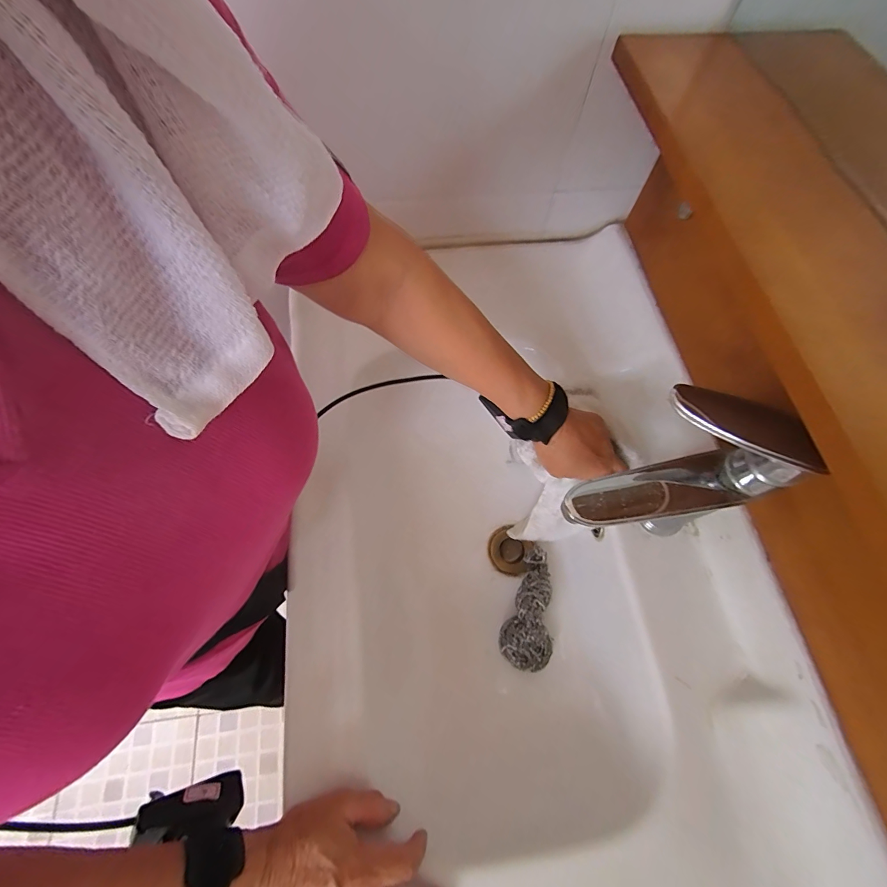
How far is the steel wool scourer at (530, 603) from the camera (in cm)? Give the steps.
Edges: (534, 545), (533, 672)
True span ~ 15.6 cm
Span in the image = sqrt((534 - 533)**2 + (672 - 545)**2) = 127 px
Focal length ~ 400 px
Depth = focal length * true span / span in the image = 400 * 15.6 / 127 = 49.1 cm
